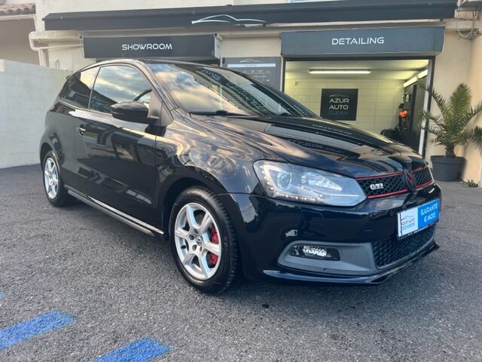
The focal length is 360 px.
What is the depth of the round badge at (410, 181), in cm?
190.3
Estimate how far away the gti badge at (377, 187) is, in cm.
169.9
